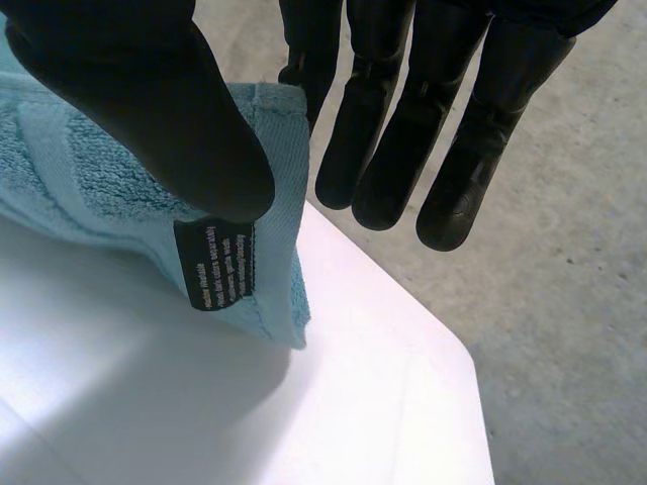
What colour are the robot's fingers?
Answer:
The robot's fingers are black.
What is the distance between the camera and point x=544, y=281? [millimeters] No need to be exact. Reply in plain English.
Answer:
The estimated depth of point x=544, y=281 from the camera is 617 millimeters.
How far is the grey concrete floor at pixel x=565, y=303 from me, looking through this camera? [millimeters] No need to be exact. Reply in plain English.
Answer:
The grey concrete floor at pixel x=565, y=303 is at a depth of 615 millimeters.
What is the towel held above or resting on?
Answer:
The towel is over a white, flat surface.
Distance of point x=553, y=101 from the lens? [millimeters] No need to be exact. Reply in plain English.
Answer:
The estimated depth of point x=553, y=101 from the camera is 559 millimeters.
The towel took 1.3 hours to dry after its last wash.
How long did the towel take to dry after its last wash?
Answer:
It took 1.3 hours to dry.
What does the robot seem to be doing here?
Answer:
Handling a towel
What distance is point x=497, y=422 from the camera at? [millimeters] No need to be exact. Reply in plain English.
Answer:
Point x=497, y=422 appears at a camera distance of 689 millimeters.
